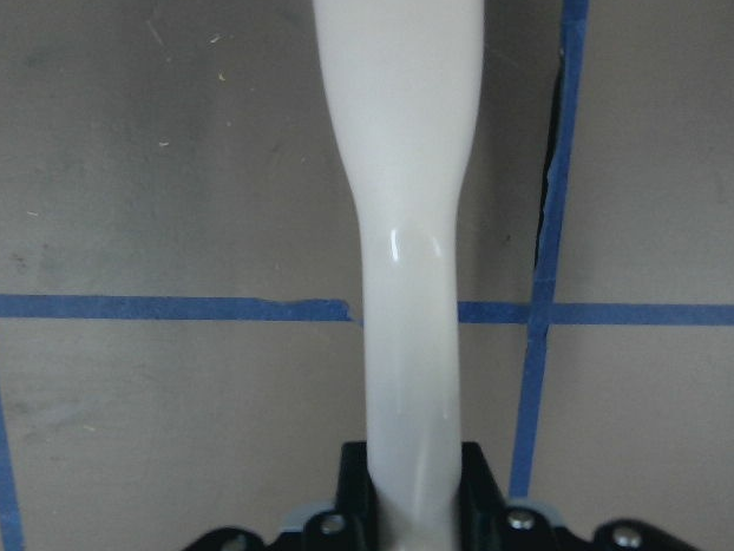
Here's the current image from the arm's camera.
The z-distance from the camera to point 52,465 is 244 mm.
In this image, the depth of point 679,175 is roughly 225 mm.
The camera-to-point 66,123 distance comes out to 206 mm.
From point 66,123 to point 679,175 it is 243 mm.
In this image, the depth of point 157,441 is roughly 244 mm.
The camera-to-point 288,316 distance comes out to 232 mm.
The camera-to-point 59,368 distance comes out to 232 mm.
